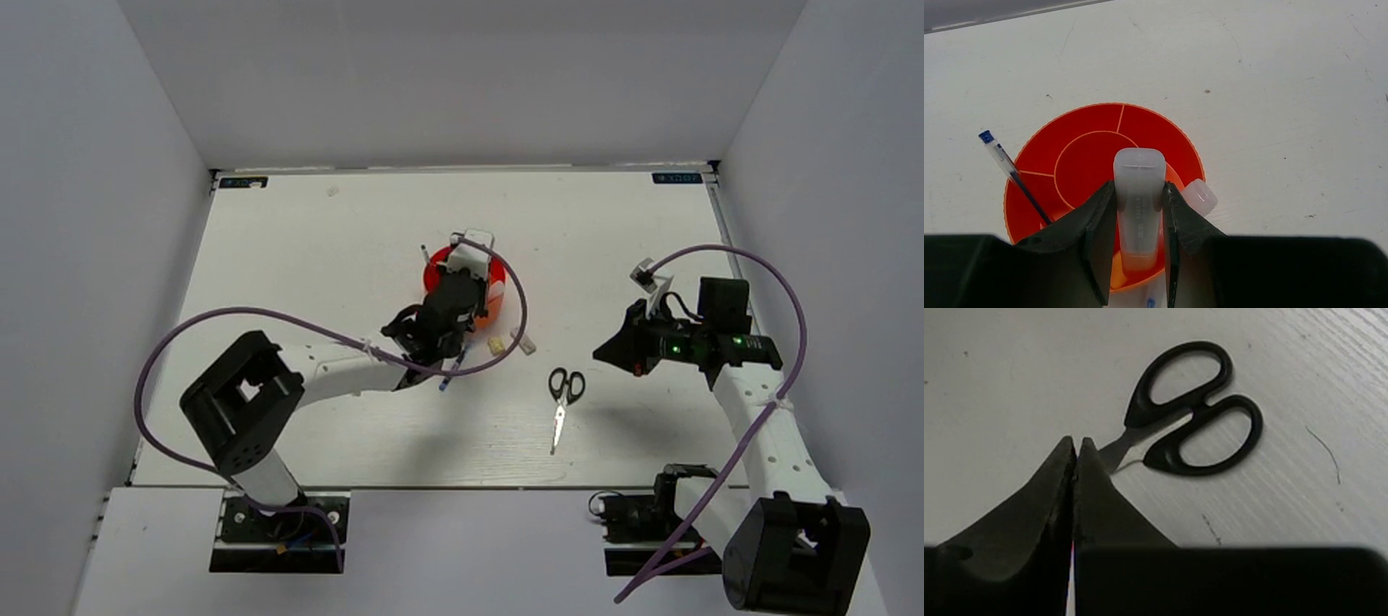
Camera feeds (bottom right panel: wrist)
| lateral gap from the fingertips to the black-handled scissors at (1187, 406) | Right 0.05 m |
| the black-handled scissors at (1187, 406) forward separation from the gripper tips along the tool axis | 0.08 m |
